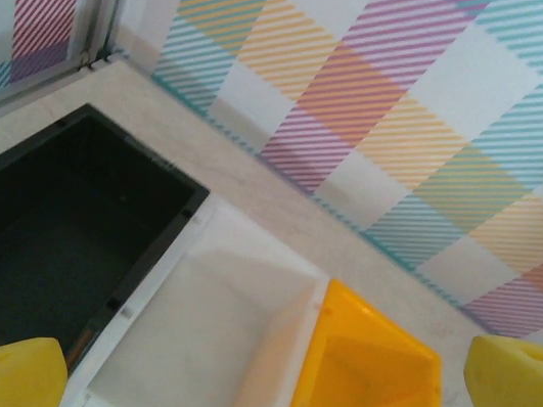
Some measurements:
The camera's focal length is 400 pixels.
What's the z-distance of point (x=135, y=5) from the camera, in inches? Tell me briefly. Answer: The distance between the lens and point (x=135, y=5) is 18.6 inches.
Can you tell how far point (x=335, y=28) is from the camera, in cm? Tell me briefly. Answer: Looking through the camera, point (x=335, y=28) is about 41.5 centimeters away.
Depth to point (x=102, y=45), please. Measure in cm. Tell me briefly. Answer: The camera sees point (x=102, y=45) at a depth of 48.9 centimeters.
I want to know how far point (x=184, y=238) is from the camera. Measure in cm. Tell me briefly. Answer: Point (x=184, y=238) has a depth from the camera of 28.6 centimeters.
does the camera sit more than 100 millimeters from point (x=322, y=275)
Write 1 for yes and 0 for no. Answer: 1
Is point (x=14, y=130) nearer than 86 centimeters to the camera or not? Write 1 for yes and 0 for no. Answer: 1
